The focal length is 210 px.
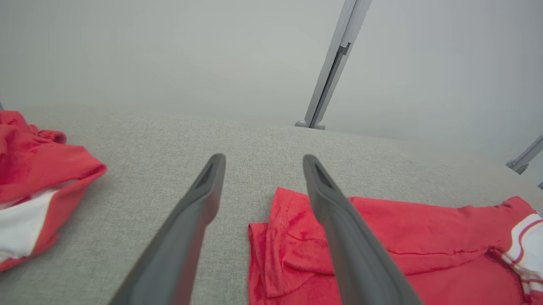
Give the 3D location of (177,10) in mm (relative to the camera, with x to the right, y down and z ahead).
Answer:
(-230, -337, 505)

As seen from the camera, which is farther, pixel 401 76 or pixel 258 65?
pixel 401 76

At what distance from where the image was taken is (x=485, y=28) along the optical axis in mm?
588

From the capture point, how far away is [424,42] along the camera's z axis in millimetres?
603

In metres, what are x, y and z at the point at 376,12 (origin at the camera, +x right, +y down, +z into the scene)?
(0.284, -0.361, 0.548)

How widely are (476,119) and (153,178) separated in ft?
3.558

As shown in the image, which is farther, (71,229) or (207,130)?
(207,130)

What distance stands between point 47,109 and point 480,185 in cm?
72.6

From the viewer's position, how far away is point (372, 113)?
0.731 m

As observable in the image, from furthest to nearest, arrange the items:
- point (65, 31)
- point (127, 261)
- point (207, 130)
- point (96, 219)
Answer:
point (65, 31)
point (207, 130)
point (96, 219)
point (127, 261)

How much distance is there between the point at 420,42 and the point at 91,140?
0.811m

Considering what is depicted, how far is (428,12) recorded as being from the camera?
55.6 centimetres

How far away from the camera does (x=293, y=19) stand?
0.541 meters

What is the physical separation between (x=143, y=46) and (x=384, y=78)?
710 millimetres

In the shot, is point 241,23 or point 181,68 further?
point 181,68

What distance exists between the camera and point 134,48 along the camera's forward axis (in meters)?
0.543

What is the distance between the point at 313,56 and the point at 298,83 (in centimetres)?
8.6

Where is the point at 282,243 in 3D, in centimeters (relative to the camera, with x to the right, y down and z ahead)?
(1.0, 8.0, 17.0)

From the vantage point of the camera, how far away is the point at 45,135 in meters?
0.215

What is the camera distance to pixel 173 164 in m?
0.246

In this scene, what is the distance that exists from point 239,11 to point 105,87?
44.3 centimetres

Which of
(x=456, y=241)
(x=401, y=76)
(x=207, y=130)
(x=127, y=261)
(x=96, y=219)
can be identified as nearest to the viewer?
(x=127, y=261)

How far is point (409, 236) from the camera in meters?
0.205
